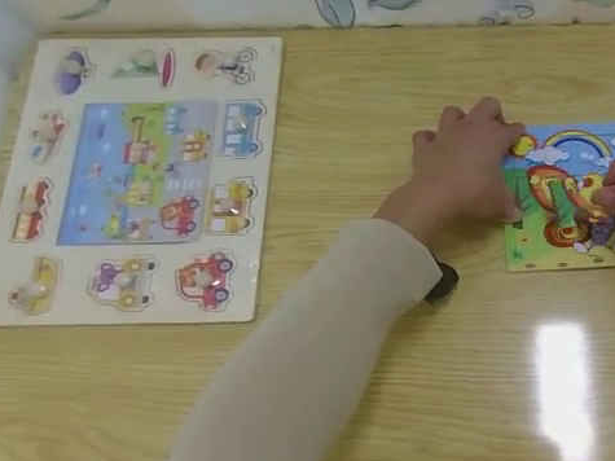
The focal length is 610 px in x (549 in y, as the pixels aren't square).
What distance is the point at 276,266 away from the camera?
53.5 cm

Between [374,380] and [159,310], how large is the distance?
18.5 cm

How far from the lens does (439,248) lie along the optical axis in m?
0.486

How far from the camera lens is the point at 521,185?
0.502 m

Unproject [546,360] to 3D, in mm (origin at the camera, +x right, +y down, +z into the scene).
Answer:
(839, 516, 2049)

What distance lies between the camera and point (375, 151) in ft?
1.852

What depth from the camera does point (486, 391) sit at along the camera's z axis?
0.440 metres

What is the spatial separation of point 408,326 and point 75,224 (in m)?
0.297

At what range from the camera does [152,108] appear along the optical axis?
62.5 centimetres

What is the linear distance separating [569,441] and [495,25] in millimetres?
1729

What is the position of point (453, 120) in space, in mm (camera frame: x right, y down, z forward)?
(115, -99, 491)

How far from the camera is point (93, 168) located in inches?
24.19

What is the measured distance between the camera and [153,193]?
58.6cm

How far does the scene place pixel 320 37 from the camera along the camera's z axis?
619 mm

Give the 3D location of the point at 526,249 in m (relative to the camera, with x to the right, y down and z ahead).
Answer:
(0.173, 0.014, 0.475)

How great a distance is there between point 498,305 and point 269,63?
32.6 cm
